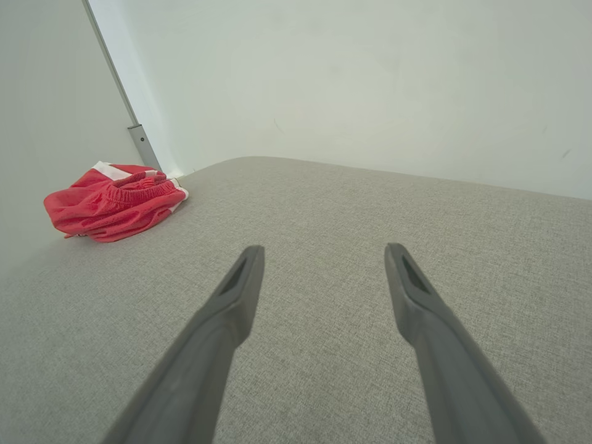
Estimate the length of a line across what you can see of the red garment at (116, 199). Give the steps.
True size: about 15.0 cm
Opposite edges: (67, 233), (160, 171)
Apparent size = sqrt((160 - 67)^2 + (233 - 171)^2) = 112 px
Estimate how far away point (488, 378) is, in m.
0.062
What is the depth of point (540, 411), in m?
0.143
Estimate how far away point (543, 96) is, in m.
0.416
